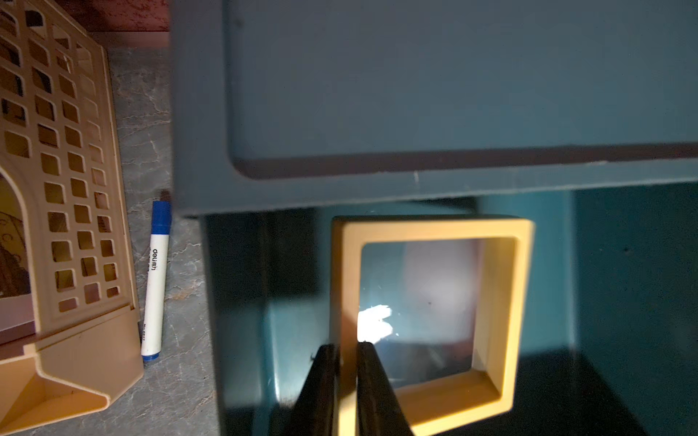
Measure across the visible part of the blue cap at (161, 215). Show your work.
Real size ~ 3.1 cm
Edges: (160, 234), (162, 201)
Size in the image = sqrt((162 - 160)**2 + (234 - 201)**2) = 33 px
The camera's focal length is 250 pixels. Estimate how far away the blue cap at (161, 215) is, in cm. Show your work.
Depth = focal length * real size / size in the image = 250 * 3.1 / 33 = 23.5 cm
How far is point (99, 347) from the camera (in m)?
0.196
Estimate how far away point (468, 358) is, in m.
0.133
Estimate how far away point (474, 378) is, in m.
0.126
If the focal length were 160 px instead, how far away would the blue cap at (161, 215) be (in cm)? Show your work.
Depth = focal length * real size / size in the image = 160 * 3.1 / 33 = 15.0 cm
